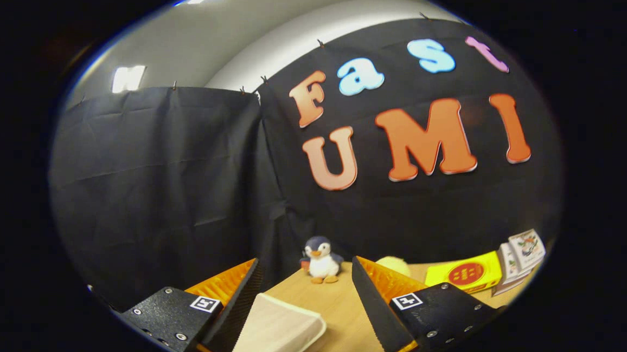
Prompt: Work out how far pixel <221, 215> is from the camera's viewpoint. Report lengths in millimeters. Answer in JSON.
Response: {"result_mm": 850}

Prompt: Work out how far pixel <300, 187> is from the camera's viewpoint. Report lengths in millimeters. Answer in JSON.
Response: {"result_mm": 1044}

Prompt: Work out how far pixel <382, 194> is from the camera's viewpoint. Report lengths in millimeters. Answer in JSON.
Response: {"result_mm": 713}

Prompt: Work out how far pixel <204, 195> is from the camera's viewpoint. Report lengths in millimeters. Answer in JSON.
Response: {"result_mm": 814}

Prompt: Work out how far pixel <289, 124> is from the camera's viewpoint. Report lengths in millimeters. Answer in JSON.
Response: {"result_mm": 1047}

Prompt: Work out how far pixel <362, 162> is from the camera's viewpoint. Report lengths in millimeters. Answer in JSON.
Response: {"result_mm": 763}

